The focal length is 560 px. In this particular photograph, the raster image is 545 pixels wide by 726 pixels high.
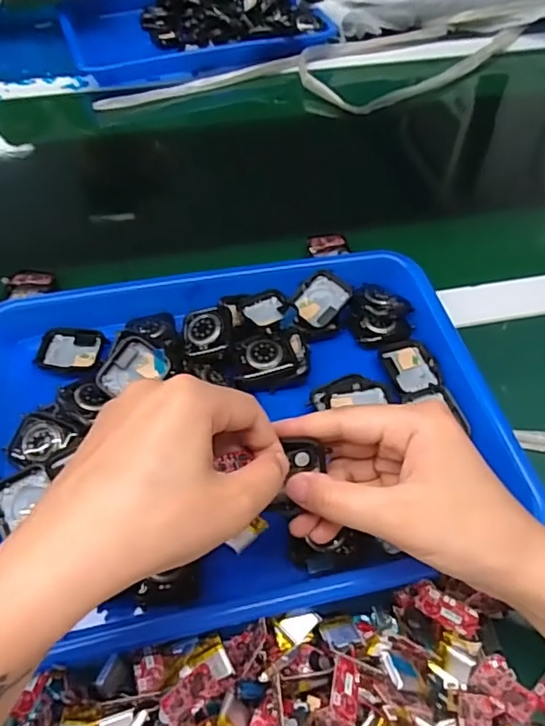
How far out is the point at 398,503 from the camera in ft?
0.80

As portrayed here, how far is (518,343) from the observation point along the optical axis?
0.44 m

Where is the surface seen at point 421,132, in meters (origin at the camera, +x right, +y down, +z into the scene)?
(0.507, -0.785, 1.917)

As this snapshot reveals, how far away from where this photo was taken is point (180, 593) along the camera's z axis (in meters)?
0.30

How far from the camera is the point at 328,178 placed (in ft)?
6.93

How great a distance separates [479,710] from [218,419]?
0.19 metres

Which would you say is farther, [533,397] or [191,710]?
[533,397]

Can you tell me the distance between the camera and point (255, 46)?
68.6 cm

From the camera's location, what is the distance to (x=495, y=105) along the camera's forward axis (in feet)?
5.13

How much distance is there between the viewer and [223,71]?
690mm

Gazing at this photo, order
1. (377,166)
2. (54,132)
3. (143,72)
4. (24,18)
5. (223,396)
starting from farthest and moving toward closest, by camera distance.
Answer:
(377,166), (54,132), (24,18), (143,72), (223,396)

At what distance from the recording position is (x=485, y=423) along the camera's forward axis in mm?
355

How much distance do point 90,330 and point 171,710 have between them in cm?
25.8

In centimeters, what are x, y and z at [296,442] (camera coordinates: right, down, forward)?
(1.2, 3.9, 27.8)

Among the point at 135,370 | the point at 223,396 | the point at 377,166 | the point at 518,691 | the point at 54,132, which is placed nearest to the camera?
the point at 223,396

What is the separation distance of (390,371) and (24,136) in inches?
31.20

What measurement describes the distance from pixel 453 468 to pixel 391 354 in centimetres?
16.1

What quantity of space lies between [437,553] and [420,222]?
2.04 m

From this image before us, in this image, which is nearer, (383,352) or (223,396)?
(223,396)

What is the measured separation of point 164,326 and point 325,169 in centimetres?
185.0

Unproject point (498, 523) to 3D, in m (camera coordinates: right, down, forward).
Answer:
(0.097, 0.069, 0.242)

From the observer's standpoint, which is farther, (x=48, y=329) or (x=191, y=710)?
(x=48, y=329)

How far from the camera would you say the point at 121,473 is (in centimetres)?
20.3
